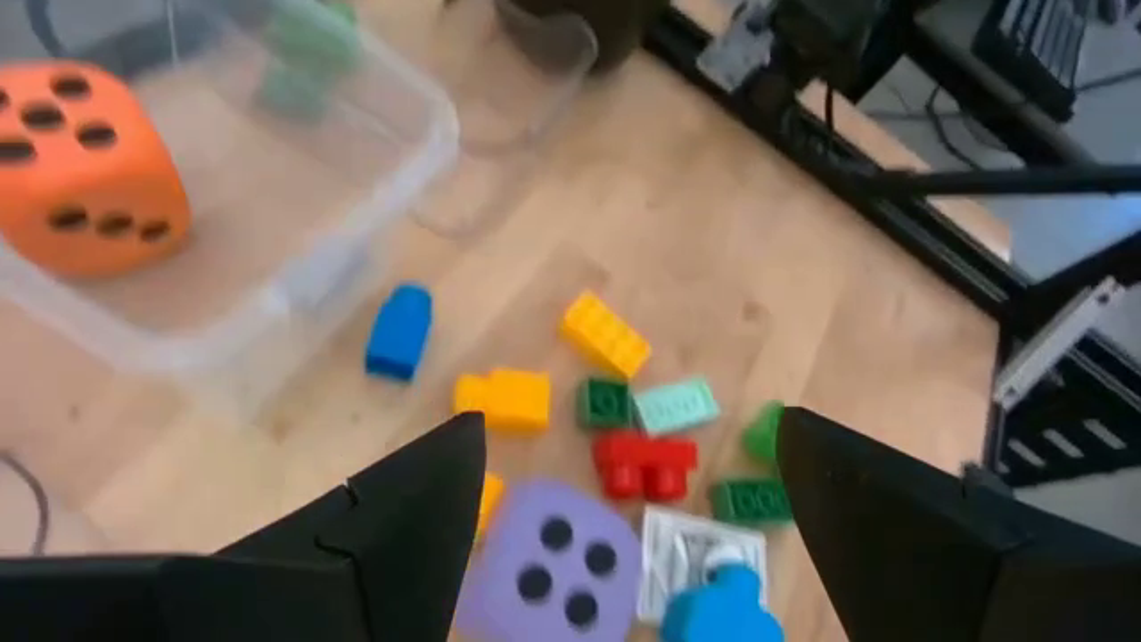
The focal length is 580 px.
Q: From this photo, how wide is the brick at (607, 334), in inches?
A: around 1.4 in
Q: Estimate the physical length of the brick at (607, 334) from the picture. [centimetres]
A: around 6.5 cm
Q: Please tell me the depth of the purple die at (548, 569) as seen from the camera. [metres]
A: around 0.271 m
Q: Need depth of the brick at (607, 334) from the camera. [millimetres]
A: around 417 mm
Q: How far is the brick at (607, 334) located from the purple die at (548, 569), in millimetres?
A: around 186 mm
